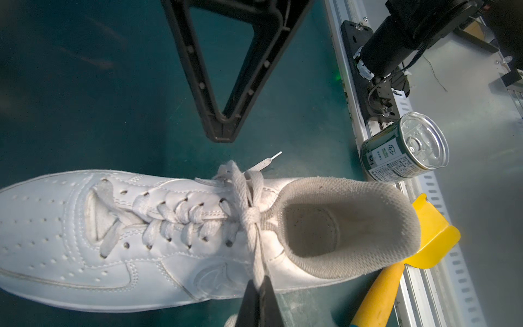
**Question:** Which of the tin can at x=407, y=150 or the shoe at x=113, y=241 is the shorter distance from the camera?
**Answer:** I'd say the shoe.

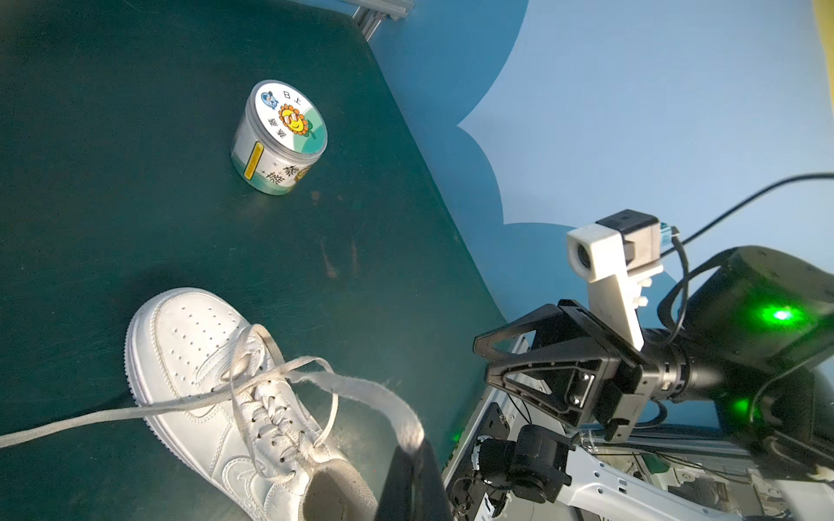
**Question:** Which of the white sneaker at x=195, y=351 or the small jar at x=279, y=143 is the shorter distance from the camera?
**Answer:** I'd say the white sneaker.

